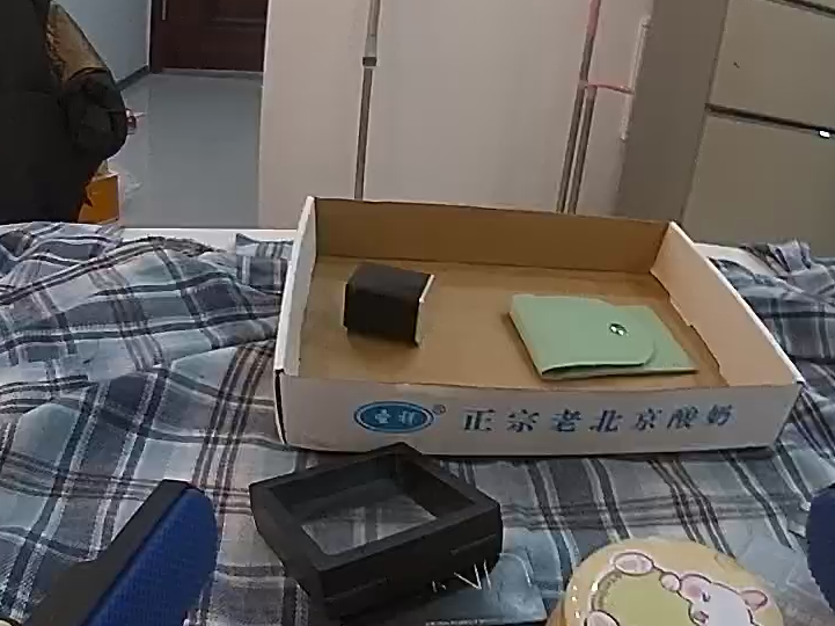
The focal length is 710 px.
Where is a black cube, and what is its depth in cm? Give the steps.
Location: (388, 300)
Edge pixels: (345, 294), (419, 310)
Apparent size = sqrt((419 - 345)**2 + (310 - 294)**2) = 76 px
Actual size ~ 4.0 cm
Depth = focal length * actual size / apparent size = 710 * 4.0 / 76 = 37.4 cm
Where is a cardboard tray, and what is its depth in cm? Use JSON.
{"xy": [539, 416], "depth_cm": 29.4}
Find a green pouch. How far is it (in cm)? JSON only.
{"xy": [601, 335], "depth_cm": 39.5}
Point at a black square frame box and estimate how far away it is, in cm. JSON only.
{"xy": [375, 517], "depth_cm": 26.4}
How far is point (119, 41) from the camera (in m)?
3.418
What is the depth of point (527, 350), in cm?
37.9
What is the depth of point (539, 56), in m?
1.720
